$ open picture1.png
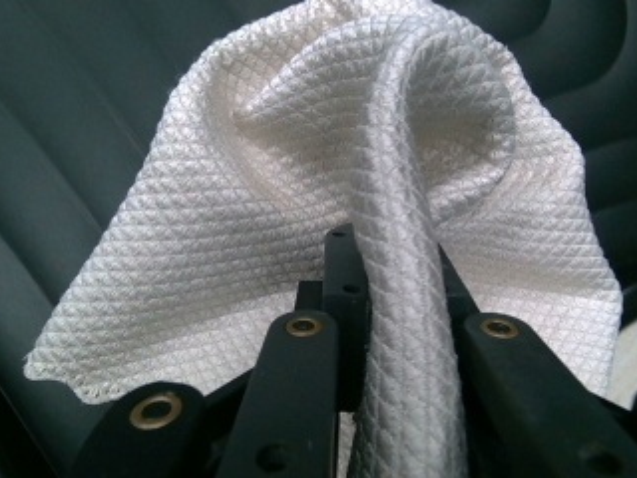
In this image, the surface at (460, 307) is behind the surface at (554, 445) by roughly 1.3 inches.
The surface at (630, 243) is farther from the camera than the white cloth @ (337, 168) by 3.4 inches.
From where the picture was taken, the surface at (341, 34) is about 4.3 inches away.
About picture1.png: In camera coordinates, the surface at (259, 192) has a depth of 5.5 inches.
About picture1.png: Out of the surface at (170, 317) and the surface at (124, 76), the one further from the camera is the surface at (124, 76).
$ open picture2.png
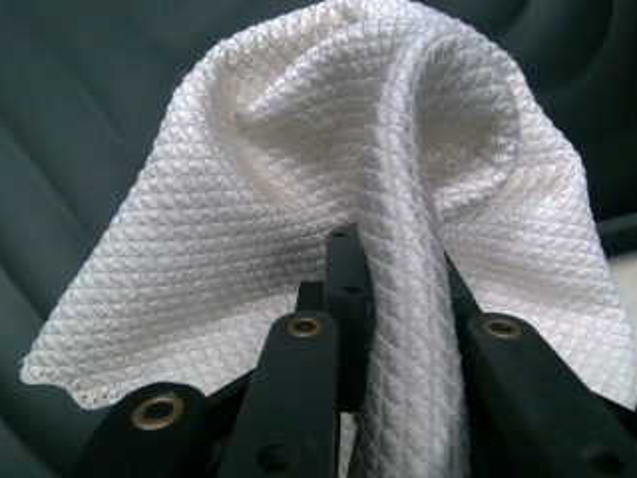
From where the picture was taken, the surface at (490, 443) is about 2.5 inches away.
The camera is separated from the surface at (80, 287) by 5.5 inches.
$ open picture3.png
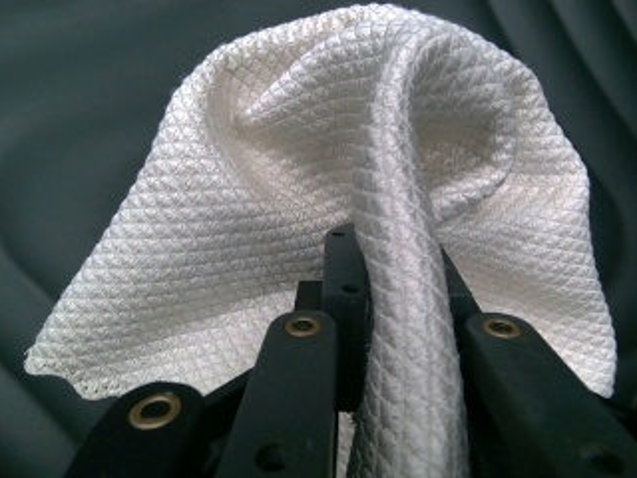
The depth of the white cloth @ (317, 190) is 5.5 inches.
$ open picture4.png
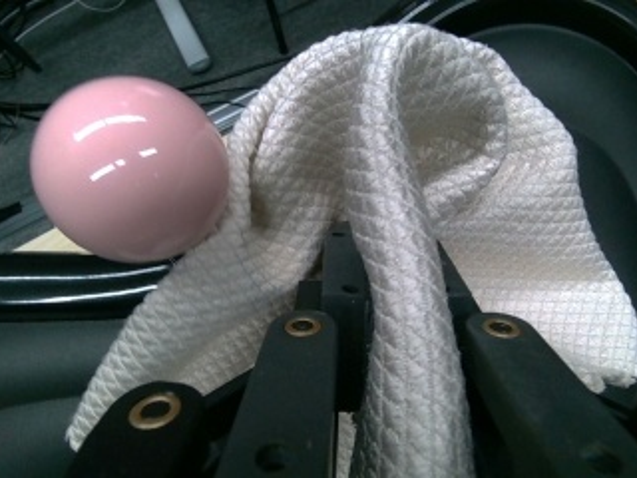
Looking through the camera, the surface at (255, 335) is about 6.4 inches away.
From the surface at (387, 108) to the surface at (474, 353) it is 2.2 inches.
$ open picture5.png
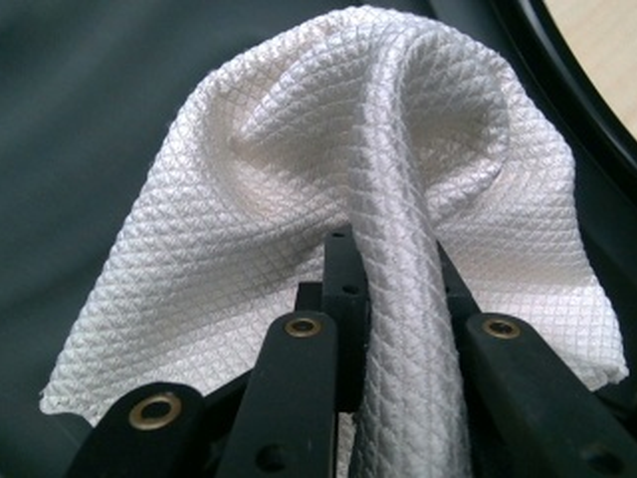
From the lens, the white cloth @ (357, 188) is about 3.8 inches away.
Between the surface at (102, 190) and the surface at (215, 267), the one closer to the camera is the surface at (215, 267).
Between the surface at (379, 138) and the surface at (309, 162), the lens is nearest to the surface at (379, 138).
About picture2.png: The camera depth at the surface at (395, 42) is 4.1 inches.
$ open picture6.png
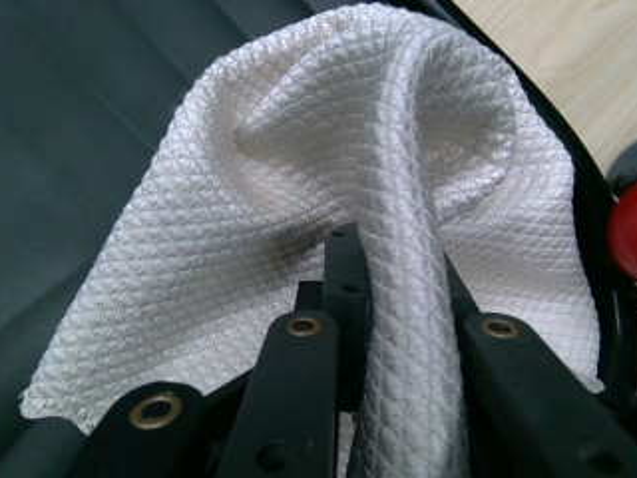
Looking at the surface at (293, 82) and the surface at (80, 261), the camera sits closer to the surface at (293, 82).
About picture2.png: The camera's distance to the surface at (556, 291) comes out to 5.7 inches.
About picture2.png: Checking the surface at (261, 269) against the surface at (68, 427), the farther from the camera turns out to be the surface at (68, 427).
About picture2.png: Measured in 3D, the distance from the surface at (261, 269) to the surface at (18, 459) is 6.8 inches.
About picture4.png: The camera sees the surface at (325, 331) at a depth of 2.9 inches.
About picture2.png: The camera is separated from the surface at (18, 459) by 8.6 inches.
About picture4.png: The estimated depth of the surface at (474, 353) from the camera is 2.8 inches.
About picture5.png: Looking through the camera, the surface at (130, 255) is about 5.3 inches away.
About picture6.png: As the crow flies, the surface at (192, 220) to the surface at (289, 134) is 1.5 inches.
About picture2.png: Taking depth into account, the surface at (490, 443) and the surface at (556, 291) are 3.9 inches apart.
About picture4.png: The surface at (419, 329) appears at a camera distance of 3.0 inches.
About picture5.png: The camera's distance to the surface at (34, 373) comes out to 9.3 inches.
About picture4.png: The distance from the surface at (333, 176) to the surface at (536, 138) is 2.8 inches.
